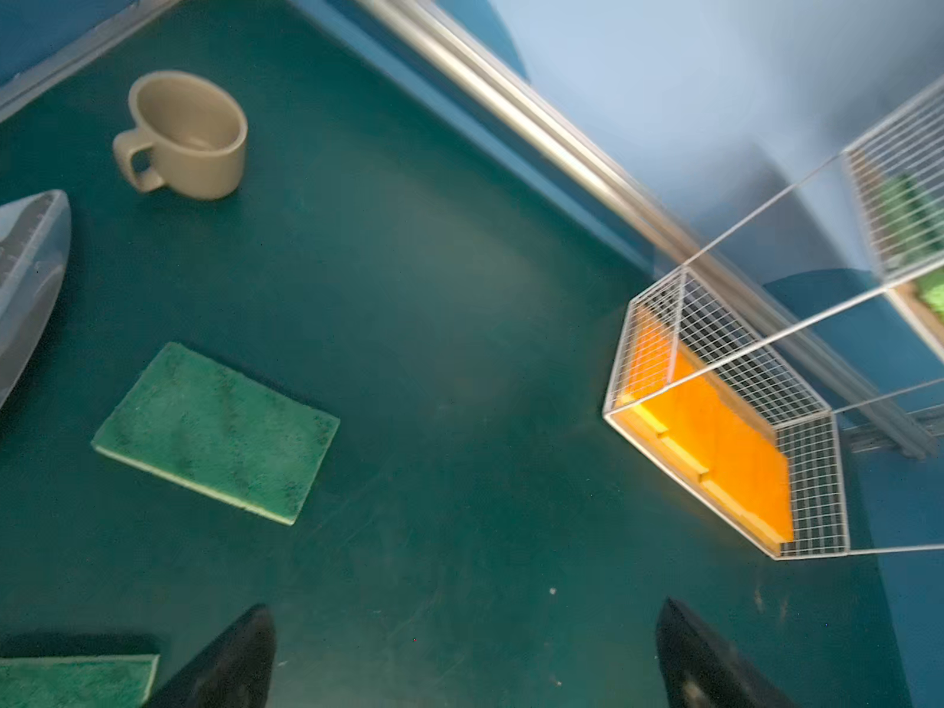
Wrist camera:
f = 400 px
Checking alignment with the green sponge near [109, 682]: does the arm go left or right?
left
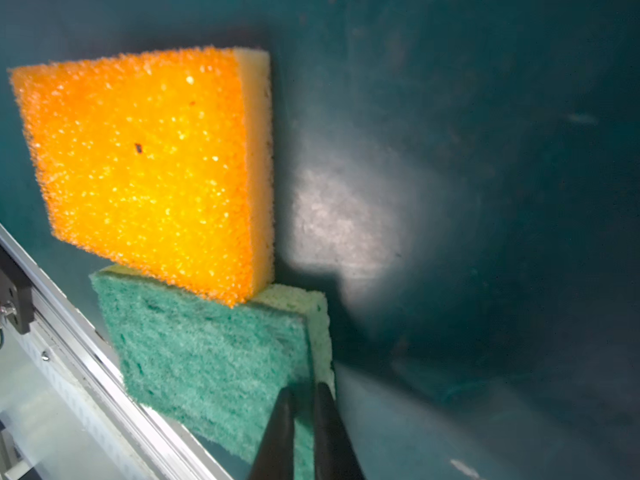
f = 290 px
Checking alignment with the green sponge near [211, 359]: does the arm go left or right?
left
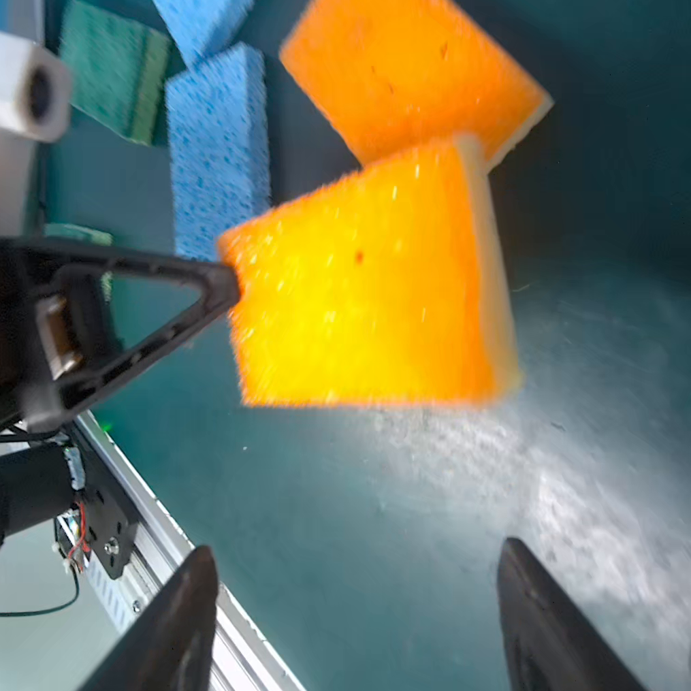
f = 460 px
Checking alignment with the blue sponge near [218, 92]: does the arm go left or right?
left
